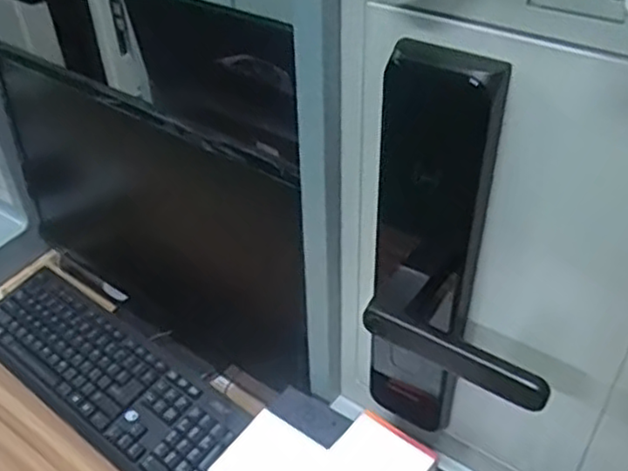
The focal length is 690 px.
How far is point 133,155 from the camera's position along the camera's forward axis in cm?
110.2

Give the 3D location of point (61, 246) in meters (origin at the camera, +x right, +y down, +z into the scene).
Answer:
(-0.405, 0.018, 1.085)

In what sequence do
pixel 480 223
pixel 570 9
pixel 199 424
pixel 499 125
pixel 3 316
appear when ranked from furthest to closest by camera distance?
pixel 3 316 → pixel 199 424 → pixel 480 223 → pixel 499 125 → pixel 570 9

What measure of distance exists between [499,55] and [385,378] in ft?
1.12

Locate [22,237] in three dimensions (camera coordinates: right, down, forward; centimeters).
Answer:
(-45.6, 0.4, 105.6)

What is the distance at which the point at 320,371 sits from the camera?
2.386ft

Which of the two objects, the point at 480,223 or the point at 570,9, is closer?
the point at 570,9

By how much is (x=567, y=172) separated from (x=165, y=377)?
57.9 centimetres

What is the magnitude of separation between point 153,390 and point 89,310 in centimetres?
17.7

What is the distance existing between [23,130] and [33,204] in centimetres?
12.2

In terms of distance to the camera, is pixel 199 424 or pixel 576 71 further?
pixel 199 424

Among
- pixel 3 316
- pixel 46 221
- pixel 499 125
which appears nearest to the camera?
pixel 499 125

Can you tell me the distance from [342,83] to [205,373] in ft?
1.65

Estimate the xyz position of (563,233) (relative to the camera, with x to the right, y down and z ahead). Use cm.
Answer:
(17.4, -0.1, 48.6)

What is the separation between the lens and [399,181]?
19.67 inches

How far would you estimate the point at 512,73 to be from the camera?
0.43 metres

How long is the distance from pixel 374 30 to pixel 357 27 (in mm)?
13

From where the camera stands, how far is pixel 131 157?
1101 millimetres

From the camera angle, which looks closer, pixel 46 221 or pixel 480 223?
pixel 480 223

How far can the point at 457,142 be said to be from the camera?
1.478 ft

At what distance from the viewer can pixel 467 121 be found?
0.44 metres

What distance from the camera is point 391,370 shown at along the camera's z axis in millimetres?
630

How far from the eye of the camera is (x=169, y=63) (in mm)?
1095
